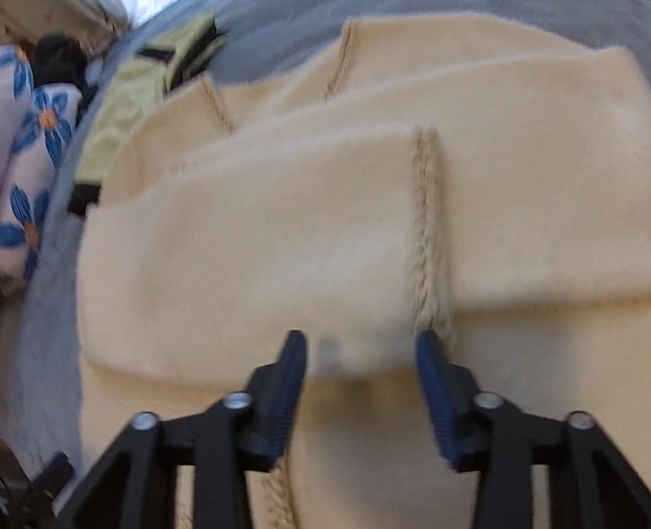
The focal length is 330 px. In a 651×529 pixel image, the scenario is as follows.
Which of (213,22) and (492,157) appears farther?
(213,22)

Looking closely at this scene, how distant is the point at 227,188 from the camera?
0.199 m

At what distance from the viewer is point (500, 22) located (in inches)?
7.33

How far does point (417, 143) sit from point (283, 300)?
0.351 feet

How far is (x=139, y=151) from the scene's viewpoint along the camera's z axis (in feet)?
1.037

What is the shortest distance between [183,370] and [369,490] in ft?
0.423

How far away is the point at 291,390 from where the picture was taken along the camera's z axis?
0.090 m

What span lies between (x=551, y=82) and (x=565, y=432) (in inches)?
8.63

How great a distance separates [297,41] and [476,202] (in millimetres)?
286

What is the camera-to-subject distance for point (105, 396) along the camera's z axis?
9.50 inches

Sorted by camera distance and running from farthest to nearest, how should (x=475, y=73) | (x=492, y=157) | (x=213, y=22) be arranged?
1. (x=213, y=22)
2. (x=475, y=73)
3. (x=492, y=157)

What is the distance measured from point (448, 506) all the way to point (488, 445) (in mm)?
92

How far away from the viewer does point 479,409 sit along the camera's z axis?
69 millimetres

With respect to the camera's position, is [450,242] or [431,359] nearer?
[431,359]

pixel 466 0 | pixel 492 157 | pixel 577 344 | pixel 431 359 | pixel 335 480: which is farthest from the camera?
pixel 466 0

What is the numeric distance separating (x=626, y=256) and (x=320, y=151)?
18.0 centimetres

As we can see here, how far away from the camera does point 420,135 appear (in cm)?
15.9

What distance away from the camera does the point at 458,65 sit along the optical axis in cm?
19.1

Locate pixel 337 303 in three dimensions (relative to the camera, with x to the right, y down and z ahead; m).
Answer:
(0.005, 0.018, 0.147)

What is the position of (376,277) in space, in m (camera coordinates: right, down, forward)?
(0.023, 0.006, 0.143)

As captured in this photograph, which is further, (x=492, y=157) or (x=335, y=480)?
(x=492, y=157)

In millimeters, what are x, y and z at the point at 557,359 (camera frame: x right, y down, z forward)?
(106, 46, 118)

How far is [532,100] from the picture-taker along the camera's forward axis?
0.161 m
